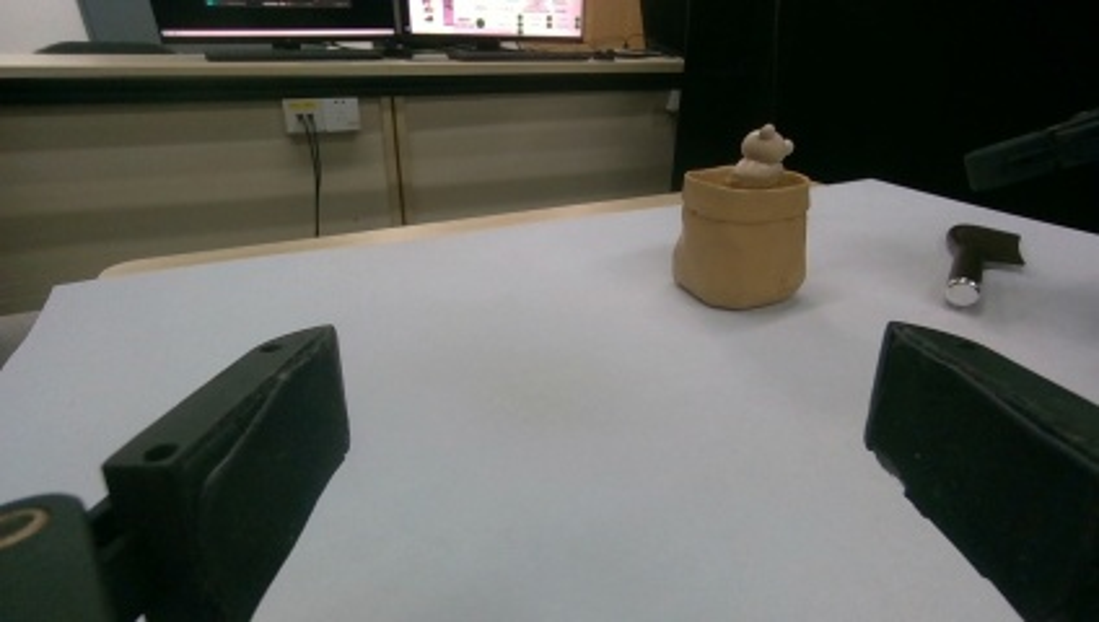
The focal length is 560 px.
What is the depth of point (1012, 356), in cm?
31.3
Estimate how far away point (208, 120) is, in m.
1.262
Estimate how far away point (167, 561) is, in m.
0.057
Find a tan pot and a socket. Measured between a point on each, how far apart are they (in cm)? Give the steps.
Tan pot: at (737, 260), depth ≈ 33.9 cm
Socket: at (333, 110), depth ≈ 135.2 cm
Gap across the image ≈ 78.5 cm
Depth gap = 135.2 − 33.9 = 101.3 cm
Straight-line distance = √(gap across the image² + depth gap²) = √(78.5² + 101.3²) = 128.2 cm
